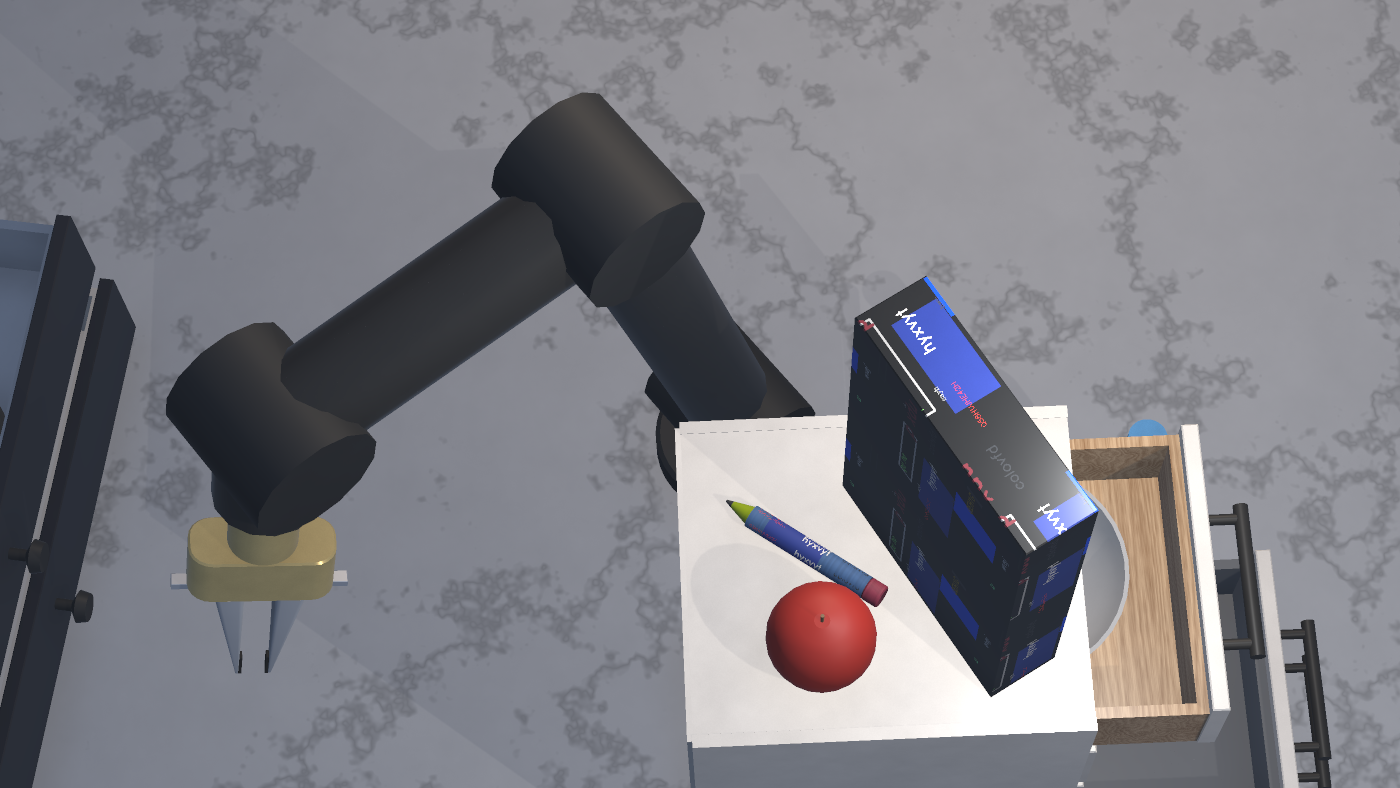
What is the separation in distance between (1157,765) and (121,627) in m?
0.878

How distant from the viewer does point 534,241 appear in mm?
1947

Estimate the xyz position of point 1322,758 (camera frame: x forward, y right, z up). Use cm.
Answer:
(230.9, 48.6, -28.5)

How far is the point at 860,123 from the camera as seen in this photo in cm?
269.4

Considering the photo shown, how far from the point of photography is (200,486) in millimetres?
2567

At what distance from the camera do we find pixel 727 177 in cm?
267.5

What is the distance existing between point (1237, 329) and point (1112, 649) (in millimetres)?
587

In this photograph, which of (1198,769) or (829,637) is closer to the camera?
(829,637)

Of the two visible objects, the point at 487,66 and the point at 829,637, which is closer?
the point at 829,637

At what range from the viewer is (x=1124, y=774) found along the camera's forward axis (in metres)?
2.347

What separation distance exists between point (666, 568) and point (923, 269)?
1.187 ft

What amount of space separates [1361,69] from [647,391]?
0.748 meters

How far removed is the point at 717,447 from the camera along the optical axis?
81.65 inches

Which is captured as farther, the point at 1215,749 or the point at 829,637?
the point at 1215,749

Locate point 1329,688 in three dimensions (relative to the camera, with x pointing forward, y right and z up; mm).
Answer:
(2478, 528, -247)

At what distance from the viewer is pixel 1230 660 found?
7.815 feet

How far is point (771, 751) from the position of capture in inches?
78.92
